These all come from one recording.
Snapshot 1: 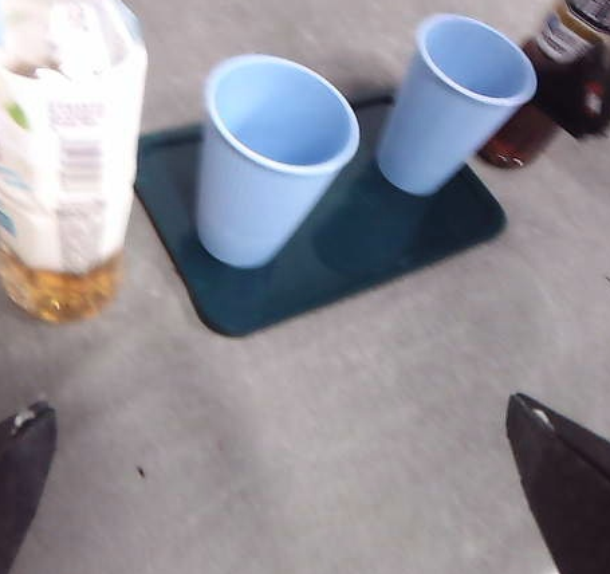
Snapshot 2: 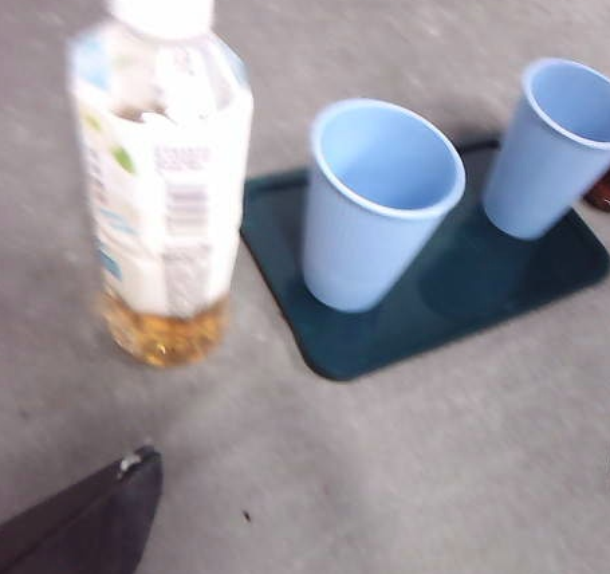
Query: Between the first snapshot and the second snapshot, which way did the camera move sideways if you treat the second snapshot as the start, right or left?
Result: right
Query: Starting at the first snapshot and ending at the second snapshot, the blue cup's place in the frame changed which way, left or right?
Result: right
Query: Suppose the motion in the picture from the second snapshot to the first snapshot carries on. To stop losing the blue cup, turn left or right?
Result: left
